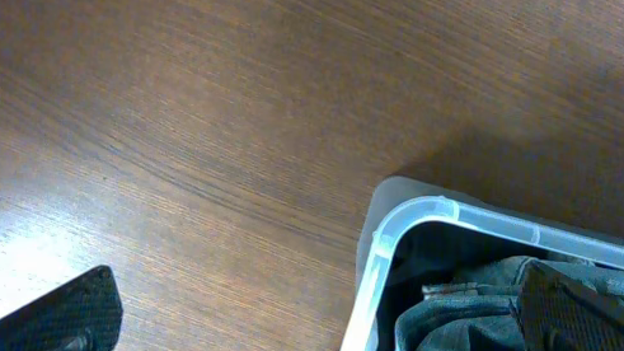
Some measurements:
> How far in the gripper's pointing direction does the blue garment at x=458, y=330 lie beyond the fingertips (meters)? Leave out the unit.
0.076
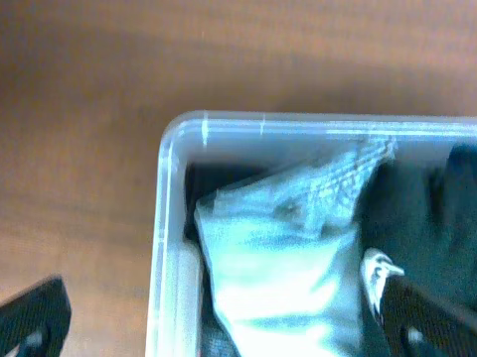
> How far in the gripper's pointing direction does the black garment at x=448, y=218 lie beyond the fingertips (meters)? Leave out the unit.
0.105
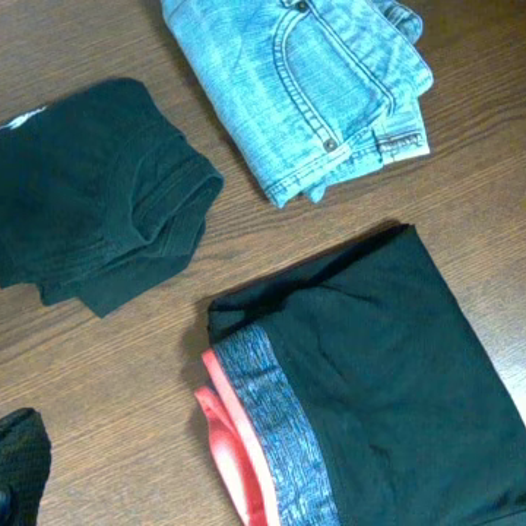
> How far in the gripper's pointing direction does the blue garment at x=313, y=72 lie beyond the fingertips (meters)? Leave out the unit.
0.305
